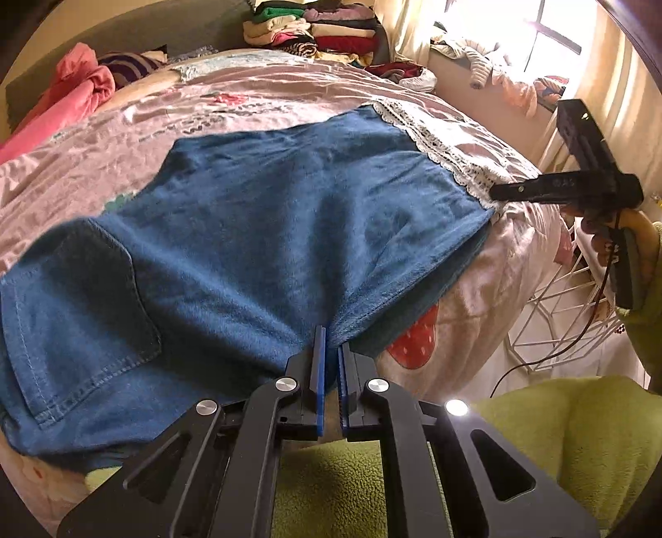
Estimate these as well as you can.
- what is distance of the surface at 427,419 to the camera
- Its depth is about 6.5 cm.
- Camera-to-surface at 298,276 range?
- Around 13.6 cm.
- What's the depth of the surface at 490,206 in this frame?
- Somewhere near 21.6 cm.
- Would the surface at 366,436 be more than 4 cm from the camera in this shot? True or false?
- True.
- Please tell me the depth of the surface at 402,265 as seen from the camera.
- Roughly 15.2 cm from the viewpoint.
